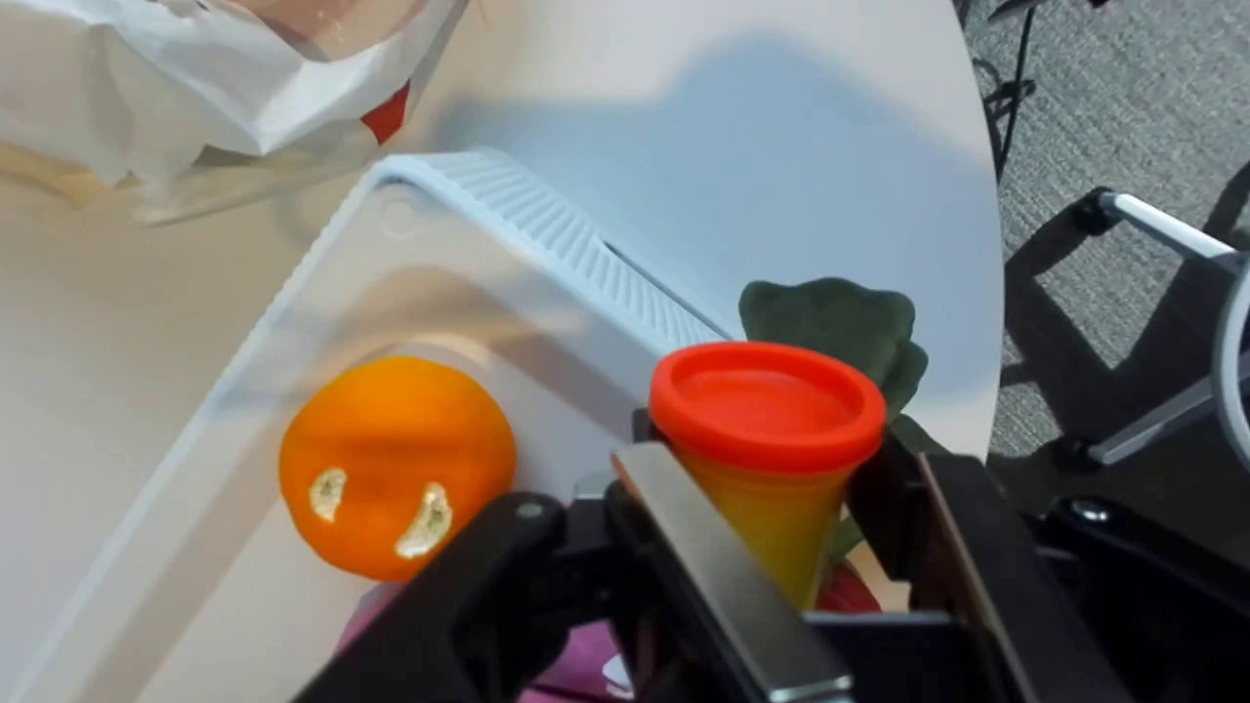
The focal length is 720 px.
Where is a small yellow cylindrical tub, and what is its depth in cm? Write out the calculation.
Pixel: (774, 498)
Edges: (650, 416), (844, 496)
Span in pixels = sqrt((844 - 650)^2 + (496 - 416)^2) = 210 px
Physical span: about 4.1 cm
Depth = focal length * physical span / span in pixels = 720 * 4.1 / 210 = 14.1 cm
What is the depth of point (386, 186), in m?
0.25
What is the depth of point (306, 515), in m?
0.22
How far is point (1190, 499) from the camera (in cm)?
125.6
